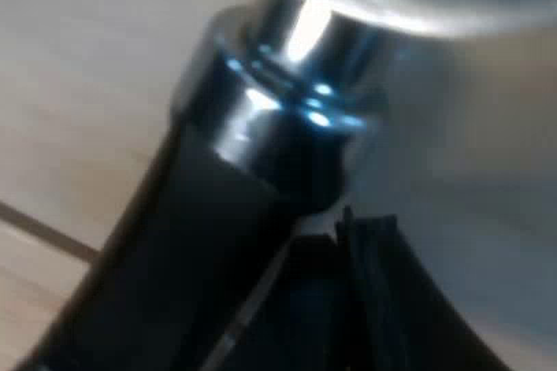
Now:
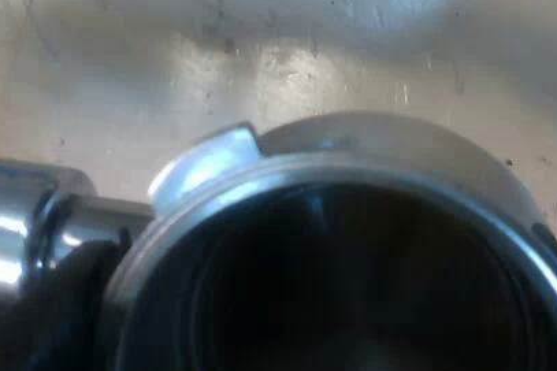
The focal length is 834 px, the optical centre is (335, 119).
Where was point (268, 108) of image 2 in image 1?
out of view
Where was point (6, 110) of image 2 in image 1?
out of view
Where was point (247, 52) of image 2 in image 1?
out of view
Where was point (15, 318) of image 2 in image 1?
on the gripper
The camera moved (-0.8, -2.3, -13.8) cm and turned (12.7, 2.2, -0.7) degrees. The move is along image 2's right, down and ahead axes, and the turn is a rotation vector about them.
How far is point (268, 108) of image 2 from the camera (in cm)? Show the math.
In image 1: out of view, so can't triangulate
Depth ~ 25.0 cm
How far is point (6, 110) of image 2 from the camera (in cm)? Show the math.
In image 1: out of view, so can't triangulate
Depth ~ 27.1 cm
